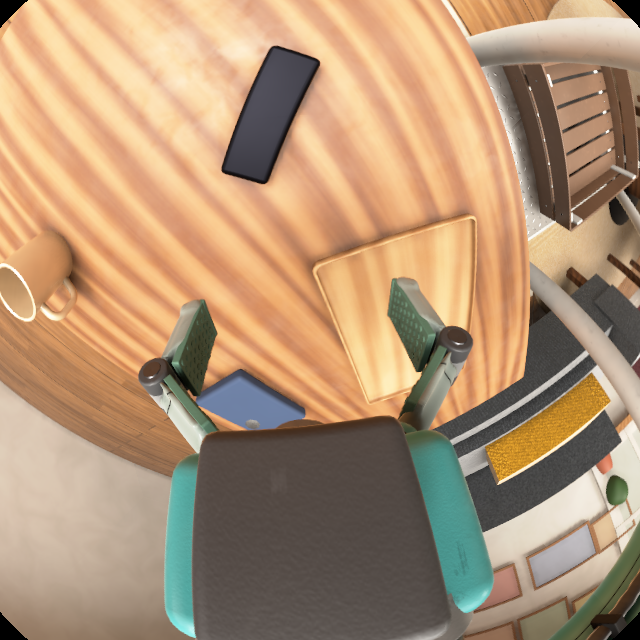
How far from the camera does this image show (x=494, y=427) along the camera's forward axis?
2.917ft

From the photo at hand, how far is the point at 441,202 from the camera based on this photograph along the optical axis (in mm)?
268

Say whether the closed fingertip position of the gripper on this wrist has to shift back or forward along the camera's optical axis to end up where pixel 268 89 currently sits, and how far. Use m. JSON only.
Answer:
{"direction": "forward", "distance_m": 0.028}

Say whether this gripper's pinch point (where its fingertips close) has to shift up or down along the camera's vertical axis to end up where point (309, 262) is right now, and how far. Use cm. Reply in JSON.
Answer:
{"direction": "up", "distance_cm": 6.0}

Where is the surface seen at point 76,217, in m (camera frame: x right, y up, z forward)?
(-0.301, 0.127, 0.205)

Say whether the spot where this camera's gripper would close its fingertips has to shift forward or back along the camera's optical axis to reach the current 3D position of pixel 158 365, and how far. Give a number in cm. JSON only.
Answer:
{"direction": "back", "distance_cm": 4.7}

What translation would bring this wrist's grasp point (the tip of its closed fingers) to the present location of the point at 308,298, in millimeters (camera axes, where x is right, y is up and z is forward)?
(-4, 20, 202)

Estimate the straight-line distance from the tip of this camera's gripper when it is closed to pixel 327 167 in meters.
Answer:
0.177

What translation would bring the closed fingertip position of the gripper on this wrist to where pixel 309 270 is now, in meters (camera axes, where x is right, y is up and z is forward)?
(-0.002, 0.052, 0.175)

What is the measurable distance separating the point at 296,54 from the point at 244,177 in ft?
0.434

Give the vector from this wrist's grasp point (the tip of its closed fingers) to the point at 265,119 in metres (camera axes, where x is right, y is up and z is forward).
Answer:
(-0.038, 0.173, 0.047)

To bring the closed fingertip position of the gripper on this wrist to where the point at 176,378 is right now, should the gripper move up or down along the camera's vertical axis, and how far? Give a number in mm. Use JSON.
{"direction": "down", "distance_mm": 32}

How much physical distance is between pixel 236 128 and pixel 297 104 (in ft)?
0.195

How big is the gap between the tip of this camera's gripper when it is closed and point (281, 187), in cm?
16.8

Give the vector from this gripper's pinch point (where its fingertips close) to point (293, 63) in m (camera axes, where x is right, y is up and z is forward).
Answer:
(-0.013, 0.217, 0.014)

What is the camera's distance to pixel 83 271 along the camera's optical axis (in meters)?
0.251

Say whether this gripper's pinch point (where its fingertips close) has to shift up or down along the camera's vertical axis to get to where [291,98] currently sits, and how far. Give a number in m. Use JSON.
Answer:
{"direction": "up", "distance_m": 0.189}

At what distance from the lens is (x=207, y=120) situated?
18.3 centimetres

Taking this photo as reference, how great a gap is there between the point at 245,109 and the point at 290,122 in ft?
0.143

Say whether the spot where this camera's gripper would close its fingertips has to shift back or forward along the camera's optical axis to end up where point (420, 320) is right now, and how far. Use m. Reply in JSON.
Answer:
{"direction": "back", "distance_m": 0.032}
